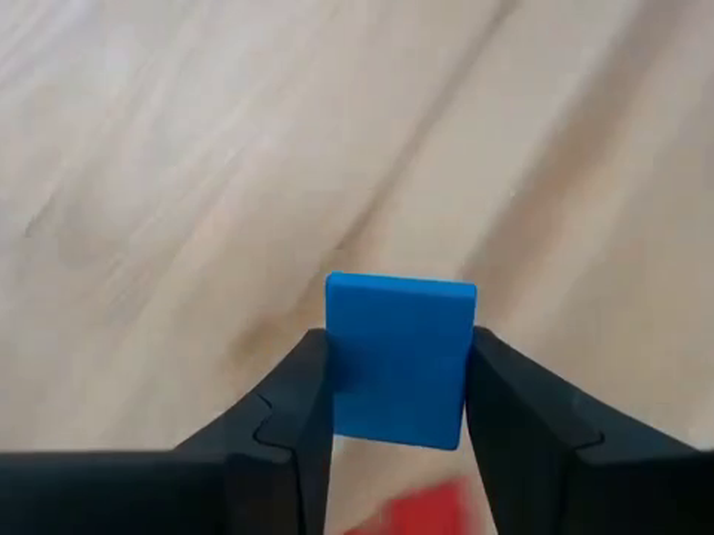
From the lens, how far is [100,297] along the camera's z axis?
6.68 inches

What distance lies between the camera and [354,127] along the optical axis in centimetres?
17.9

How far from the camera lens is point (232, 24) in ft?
0.549

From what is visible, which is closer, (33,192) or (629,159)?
(33,192)

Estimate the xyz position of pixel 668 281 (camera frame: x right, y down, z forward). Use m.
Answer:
(0.135, 0.006, 0.210)

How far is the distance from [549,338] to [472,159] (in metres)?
0.082

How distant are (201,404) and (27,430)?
6.2 cm

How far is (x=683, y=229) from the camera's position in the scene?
8.21 inches

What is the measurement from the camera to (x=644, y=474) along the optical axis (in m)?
0.045

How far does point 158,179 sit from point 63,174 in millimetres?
32

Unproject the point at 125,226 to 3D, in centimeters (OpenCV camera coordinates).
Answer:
(-8.2, -1.4, 16.9)

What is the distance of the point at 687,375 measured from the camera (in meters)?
0.217

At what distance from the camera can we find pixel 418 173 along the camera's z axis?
18.5cm

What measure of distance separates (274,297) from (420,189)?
2.73 inches

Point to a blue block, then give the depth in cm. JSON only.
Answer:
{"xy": [400, 357], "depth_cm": 9.6}

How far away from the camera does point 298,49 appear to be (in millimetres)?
172

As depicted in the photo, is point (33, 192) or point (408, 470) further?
point (408, 470)

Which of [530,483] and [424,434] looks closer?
[530,483]
